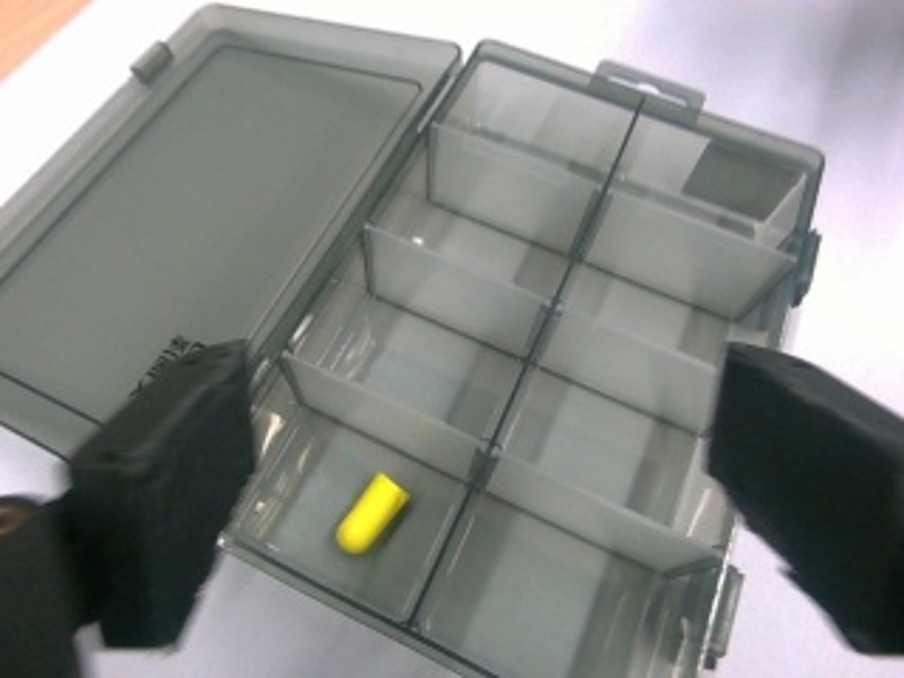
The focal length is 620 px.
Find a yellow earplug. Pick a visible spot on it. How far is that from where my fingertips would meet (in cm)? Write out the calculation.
Where the fingertips would meet: pixel (481, 380), depth ≈ 11.4 cm
Yellow earplug: pixel (374, 509), depth ≈ 18.2 cm
Ahead = object depth - fingertip depth = 18.2 - 11.4 = 6.8 cm
Right of the fingertips ≈ -2.6 cm
Down from the fingertips ≈ 4.3 cm
Straight-line distance = sqrt(ahead^2 + right^2 + down^2) = sqrt(6.8^2 + (-2.6)^2 + 4.3^2) = 8.5 cm
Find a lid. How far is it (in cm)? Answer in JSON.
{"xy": [170, 224], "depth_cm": 23.9}
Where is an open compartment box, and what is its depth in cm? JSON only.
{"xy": [563, 351], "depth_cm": 20.0}
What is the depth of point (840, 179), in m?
0.260
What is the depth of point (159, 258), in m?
0.233
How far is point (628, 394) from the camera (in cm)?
20.5
